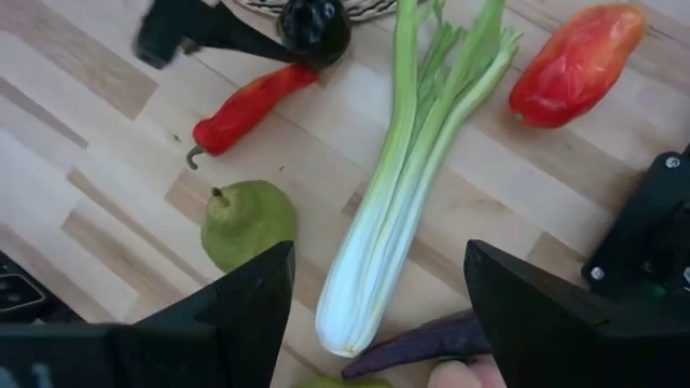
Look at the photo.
Query: Fingertips to the leek located at (439, 95): how far in cm? Answer in a sentence.
Result: The leek located at (439, 95) is 21.2cm away.
Query: you need to point at the purple aubergine located at (449, 337) - up or down in your camera picture? Answer in a sentence.
Result: I'd say down.
Query: How far must I translate sideways so my jaws align with the red pepper located at (221, 129) in cm? Tell me briefly.
Result: 12.2cm left, roughly.
Query: how much distance between gripper fingers and the pear located at (250, 222)
[cm] Tell me briefly.
Result: About 16.7cm.
Query: Looking at this photo, what's the depth of the purple aubergine located at (449, 337) in cm? Tell me briefly.
Result: About 28.0cm.
Query: Which way should I jog the tool to line it up with the purple aubergine located at (449, 337), left or right? Answer in a sentence.
Result: The answer is right.
Query: How far ahead of the fingertips, in the direction they point, is the red pepper located at (221, 129) in cm? Tell me briefly.
Result: About 21.3cm.
